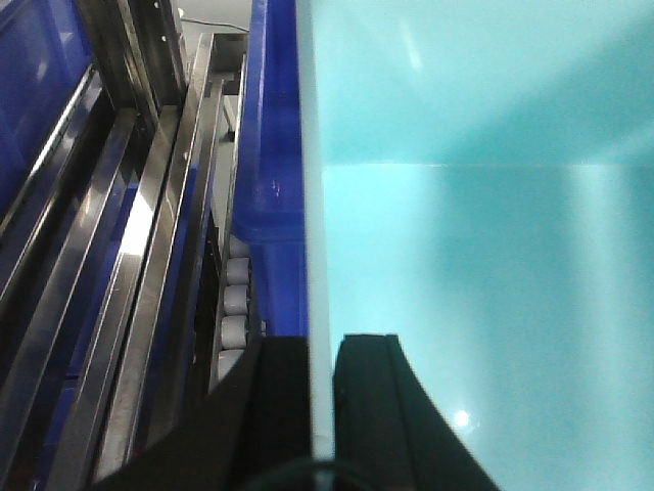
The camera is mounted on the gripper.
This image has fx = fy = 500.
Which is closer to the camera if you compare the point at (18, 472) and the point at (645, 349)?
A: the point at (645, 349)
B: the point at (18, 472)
A
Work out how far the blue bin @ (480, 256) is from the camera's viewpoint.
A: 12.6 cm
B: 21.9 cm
B
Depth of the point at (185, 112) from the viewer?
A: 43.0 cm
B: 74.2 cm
B
